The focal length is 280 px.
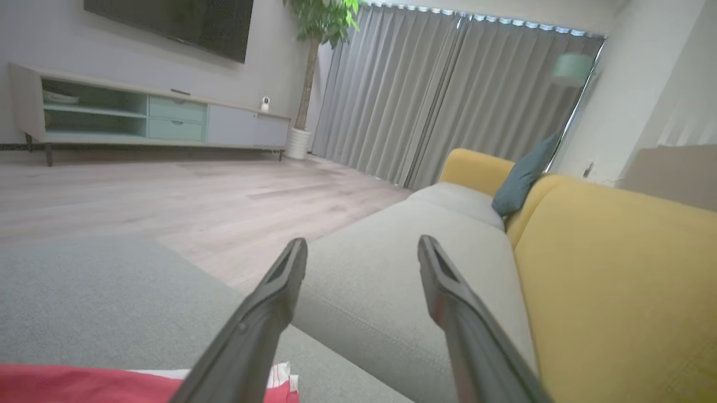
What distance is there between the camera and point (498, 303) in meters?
0.627

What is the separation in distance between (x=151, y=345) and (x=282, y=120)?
2926 mm

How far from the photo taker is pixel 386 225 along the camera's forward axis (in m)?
0.890

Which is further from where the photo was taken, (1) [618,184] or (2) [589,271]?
(1) [618,184]

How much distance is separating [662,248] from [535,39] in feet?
11.296

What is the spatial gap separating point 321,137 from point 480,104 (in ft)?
7.098

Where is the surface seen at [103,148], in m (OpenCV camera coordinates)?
(-1.880, -0.560, 1.962)

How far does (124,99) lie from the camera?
1.690 m

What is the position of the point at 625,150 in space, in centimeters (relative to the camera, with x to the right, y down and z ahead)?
(130.3, -36.1, 129.8)

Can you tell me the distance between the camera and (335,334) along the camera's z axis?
488 millimetres

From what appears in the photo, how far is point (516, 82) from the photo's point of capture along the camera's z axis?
116.41 inches

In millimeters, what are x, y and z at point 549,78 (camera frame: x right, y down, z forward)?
(1992, -1527, 2827)

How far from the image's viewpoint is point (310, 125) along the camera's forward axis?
3.853m

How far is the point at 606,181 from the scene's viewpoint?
4.542 ft

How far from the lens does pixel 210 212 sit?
4.831 feet

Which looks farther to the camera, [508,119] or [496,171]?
[508,119]

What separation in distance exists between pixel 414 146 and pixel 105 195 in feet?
9.945

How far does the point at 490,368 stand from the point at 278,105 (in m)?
3.566

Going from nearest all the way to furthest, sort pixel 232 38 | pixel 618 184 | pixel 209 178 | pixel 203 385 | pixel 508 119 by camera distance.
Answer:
pixel 203 385 → pixel 618 184 → pixel 209 178 → pixel 232 38 → pixel 508 119

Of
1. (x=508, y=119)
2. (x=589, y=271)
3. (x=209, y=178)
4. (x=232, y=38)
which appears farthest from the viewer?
(x=508, y=119)

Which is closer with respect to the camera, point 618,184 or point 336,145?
point 618,184

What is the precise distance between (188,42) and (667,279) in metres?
2.840

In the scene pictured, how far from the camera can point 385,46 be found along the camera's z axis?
3436 mm
